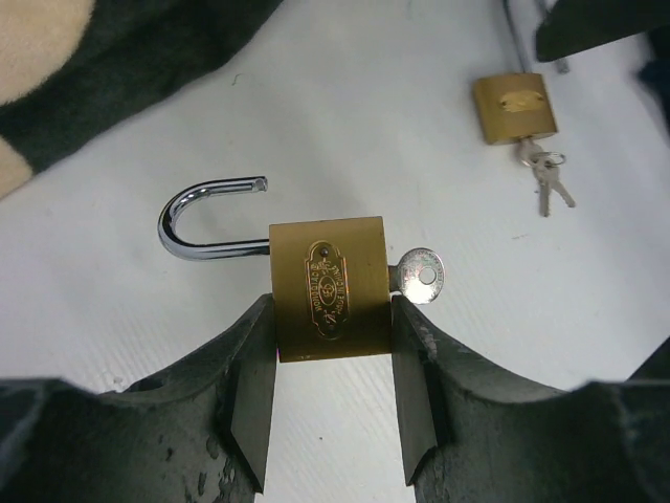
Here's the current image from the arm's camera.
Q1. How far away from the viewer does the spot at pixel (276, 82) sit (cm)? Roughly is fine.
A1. ~25cm

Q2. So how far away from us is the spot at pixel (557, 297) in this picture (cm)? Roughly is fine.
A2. ~28cm

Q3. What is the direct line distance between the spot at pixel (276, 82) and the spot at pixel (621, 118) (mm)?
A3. ~277mm

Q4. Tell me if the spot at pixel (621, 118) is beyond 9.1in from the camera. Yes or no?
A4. Yes

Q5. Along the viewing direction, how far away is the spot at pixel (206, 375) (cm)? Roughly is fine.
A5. ~8cm

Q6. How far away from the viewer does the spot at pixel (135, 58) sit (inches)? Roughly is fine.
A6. ~7in

